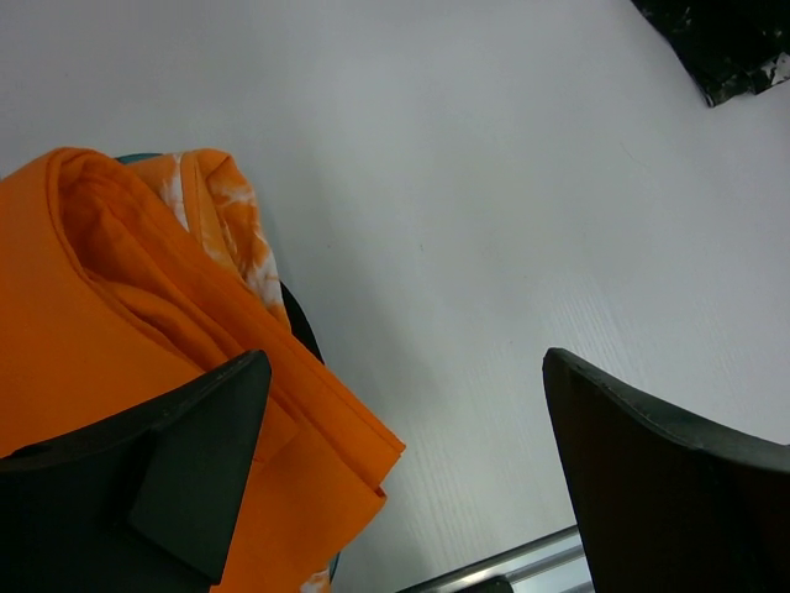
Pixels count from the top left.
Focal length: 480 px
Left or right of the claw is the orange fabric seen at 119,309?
left
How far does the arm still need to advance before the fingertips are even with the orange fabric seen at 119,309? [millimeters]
65 millimeters
